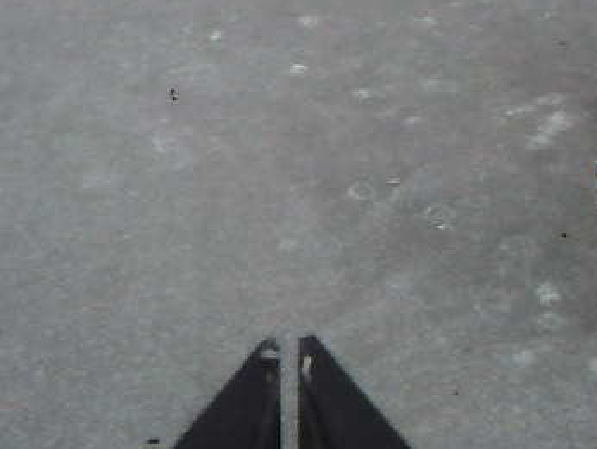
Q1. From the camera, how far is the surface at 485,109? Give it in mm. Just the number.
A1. 414

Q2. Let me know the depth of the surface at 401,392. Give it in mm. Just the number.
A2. 272

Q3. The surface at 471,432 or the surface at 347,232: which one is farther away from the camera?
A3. surface at 347,232

